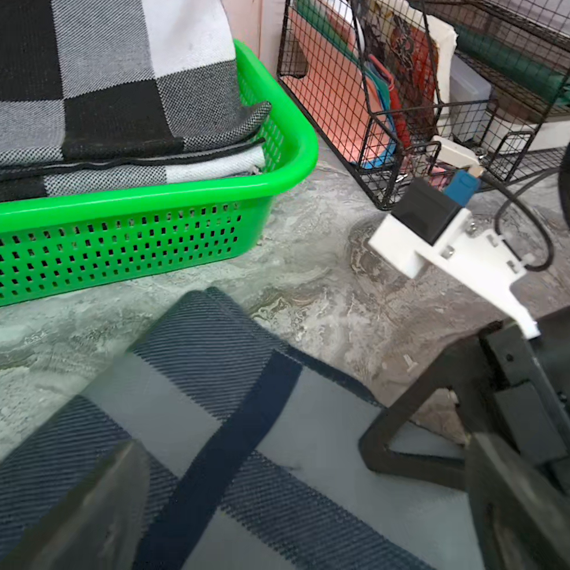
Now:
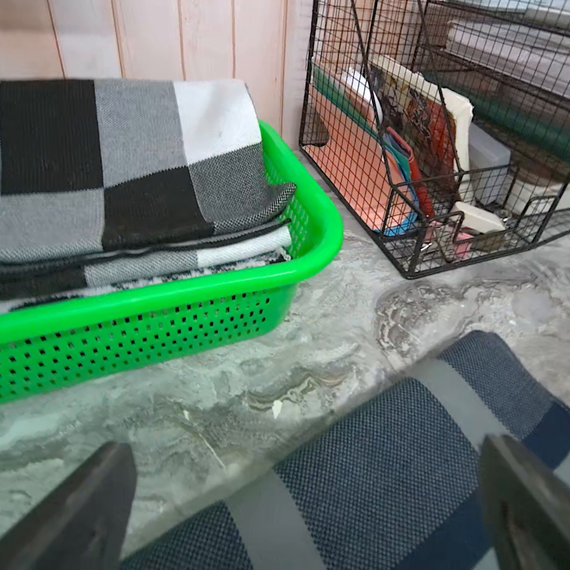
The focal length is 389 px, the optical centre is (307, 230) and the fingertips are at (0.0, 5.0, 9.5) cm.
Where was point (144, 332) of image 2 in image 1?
[109, 243]
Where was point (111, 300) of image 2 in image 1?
[70, 202]
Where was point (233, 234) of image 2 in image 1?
[204, 152]
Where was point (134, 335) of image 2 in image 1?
[99, 246]
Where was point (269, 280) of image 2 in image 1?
[239, 191]
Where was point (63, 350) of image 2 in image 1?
[23, 257]
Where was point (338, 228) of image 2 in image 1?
[313, 146]
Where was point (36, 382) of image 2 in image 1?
out of view
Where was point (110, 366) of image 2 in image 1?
[76, 280]
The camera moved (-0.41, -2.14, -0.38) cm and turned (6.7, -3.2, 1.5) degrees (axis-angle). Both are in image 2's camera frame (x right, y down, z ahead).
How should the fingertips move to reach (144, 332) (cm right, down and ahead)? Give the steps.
In image 1: (109, 243)
Lens distortion: small, but non-square pixels can throw off triangulation
Depth by eye ≈ 24.5 cm
Right of the camera ≈ -10.3 cm
Down from the camera ≈ 6.0 cm
Offset = (right, down, depth) - fingertips = (-10.3, 6.0, 24.5) - (0.0, 5.0, 9.5) = (-10.3, 1.0, 15.0) cm
Would the fingertips close on that exact spot? no
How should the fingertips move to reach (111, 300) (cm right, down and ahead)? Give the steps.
In image 1: (70, 202)
Lens distortion: small, but non-square pixels can throw off triangulation
Depth by eye ≈ 20.1 cm
Right of the camera ≈ -10.1 cm
Down from the camera ≈ 3.4 cm
Offset = (right, down, depth) - fingertips = (-10.1, 3.4, 20.1) - (0.0, 5.0, 9.5) = (-10.1, -1.6, 10.6) cm
Would the fingertips close on that exact spot? no
